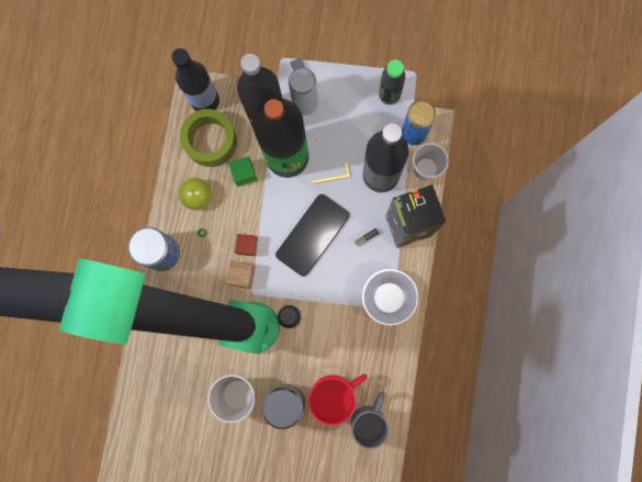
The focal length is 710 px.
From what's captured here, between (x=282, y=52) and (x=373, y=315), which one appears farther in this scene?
(x=282, y=52)

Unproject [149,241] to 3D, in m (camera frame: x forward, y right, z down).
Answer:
(1.325, -0.316, 0.000)

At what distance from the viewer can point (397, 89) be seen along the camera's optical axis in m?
1.373

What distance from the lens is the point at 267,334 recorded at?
137.2 centimetres

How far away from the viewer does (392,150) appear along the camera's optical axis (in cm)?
119.9

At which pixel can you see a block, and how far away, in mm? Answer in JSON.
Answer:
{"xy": [246, 245], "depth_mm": 1392}

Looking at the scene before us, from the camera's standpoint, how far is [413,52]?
2.386 metres

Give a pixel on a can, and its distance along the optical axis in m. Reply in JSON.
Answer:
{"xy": [418, 122], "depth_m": 1.317}

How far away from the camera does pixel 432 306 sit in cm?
227.3

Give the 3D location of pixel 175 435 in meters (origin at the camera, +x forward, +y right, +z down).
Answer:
(1.385, -0.283, 0.377)

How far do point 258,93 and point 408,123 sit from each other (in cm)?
29.1

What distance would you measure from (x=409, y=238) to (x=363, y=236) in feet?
0.412

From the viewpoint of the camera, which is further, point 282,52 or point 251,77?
point 282,52

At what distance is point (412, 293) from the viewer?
1391 mm

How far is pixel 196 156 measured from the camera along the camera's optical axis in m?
1.407

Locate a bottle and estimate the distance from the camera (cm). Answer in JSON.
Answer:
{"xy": [194, 81], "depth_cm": 131.1}

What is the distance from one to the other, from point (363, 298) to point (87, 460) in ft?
4.313

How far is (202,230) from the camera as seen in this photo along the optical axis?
4.685 ft

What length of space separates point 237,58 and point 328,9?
0.351 m

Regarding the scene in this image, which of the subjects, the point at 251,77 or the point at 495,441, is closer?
the point at 251,77
